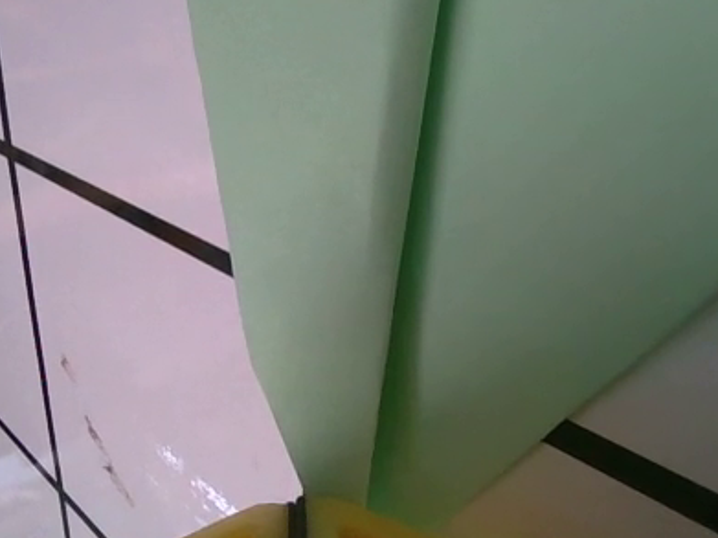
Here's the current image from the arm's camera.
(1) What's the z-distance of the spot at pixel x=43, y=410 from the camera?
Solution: From where the picture was taken, the spot at pixel x=43, y=410 is about 19.2cm away.
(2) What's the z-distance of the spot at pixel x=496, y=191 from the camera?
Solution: From where the picture was taken, the spot at pixel x=496, y=191 is about 7.0cm away.
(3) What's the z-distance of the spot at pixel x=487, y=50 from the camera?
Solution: From where the picture was taken, the spot at pixel x=487, y=50 is about 6.8cm away.
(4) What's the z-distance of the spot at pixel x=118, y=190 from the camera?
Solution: From where the picture was taken, the spot at pixel x=118, y=190 is about 12.9cm away.
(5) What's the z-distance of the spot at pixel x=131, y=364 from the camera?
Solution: From where the picture was taken, the spot at pixel x=131, y=364 is about 14.5cm away.
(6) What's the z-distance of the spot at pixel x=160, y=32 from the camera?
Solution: From where the picture was taken, the spot at pixel x=160, y=32 is about 10.6cm away.
